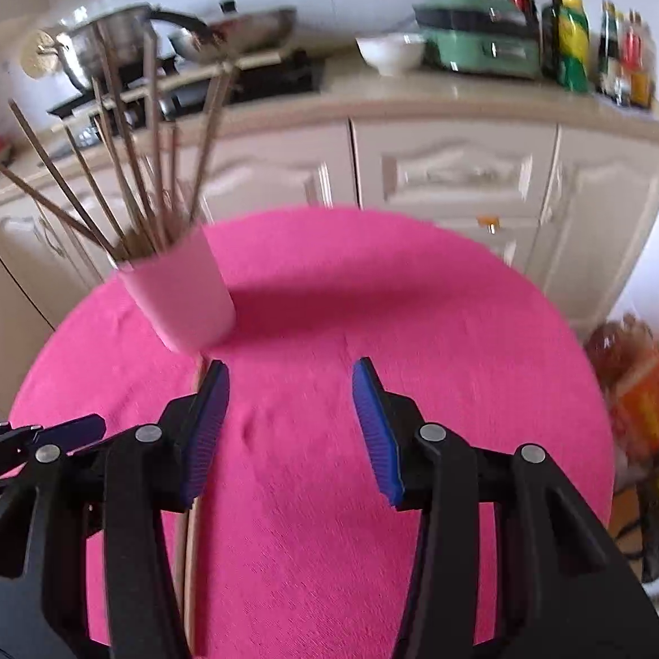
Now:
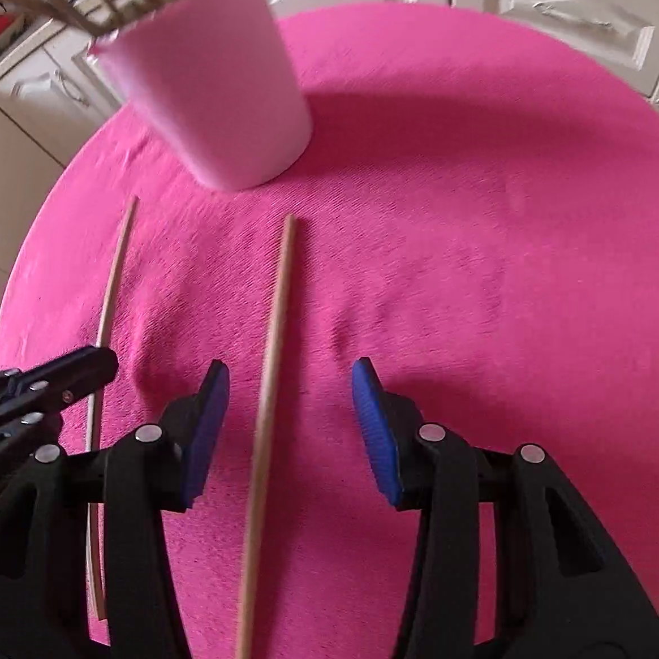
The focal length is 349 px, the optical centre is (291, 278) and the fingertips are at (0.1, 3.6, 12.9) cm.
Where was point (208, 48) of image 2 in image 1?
[177, 281]
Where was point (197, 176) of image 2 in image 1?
[165, 343]
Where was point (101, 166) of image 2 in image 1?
[96, 324]
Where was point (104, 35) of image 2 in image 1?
[120, 261]
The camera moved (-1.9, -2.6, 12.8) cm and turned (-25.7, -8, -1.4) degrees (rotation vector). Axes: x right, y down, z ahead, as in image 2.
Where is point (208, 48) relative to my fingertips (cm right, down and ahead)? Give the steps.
Match in image 1: (177, 281)
Lens distortion: too large to triangulate
Depth by eye: about 11.0 cm
Right of the camera: about -3.2 cm
Down from the camera: about -8.8 cm
Offset = (right, down, depth) - fingertips = (-3.2, -8.8, 11.0) - (0.1, 3.6, 12.9) = (-3.3, -12.4, -1.9) cm
If I closed now, would that point be between the fingertips? no
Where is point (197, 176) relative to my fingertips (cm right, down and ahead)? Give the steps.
Match in image 1: (165, 343)
Lens distortion: too large to triangulate
Depth by eye: about 18.5 cm
Right of the camera: about -5.3 cm
Down from the camera: about -5.8 cm
Offset = (right, down, depth) - fingertips = (-5.3, -5.8, 18.5) - (0.1, 3.6, 12.9) = (-5.4, -9.4, 5.6) cm
If I closed now, would that point be between the fingertips? no
